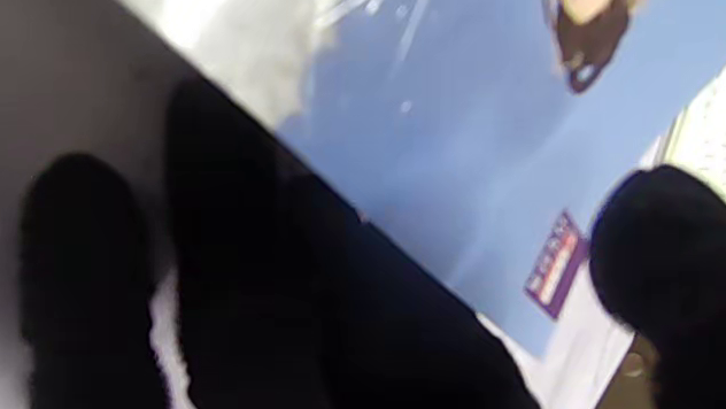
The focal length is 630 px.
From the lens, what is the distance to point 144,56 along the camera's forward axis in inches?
4.11

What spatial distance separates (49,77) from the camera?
0.09 meters

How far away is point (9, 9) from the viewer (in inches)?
3.49

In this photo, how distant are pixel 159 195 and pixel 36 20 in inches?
1.31

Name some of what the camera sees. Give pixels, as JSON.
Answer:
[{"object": "book", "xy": [454, 126]}]

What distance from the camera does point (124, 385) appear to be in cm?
8.3

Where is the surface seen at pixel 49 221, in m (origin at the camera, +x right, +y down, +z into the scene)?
(-0.045, 0.003, 0.090)

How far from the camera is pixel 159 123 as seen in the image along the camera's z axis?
10.9cm

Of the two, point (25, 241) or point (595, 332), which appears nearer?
point (25, 241)

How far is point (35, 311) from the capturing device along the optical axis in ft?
0.28

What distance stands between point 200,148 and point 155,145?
1.0 cm

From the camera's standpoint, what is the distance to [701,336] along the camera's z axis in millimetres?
73

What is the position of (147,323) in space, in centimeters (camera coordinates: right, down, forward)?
(-3.1, 1.7, 9.0)

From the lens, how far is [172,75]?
109 millimetres

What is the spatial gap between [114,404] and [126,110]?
0.05 metres

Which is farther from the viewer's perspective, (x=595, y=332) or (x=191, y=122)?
(x=595, y=332)

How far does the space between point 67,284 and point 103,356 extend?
12 mm
